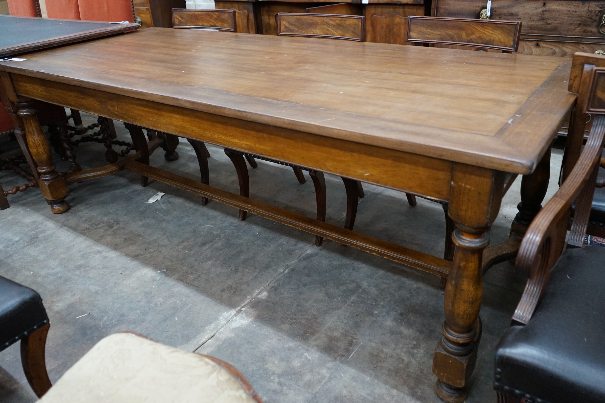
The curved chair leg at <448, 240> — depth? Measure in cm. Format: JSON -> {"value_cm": 294.0}
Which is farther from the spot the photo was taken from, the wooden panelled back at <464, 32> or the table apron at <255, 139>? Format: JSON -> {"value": "wooden panelled back"}
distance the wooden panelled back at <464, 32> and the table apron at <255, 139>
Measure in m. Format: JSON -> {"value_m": 1.269}
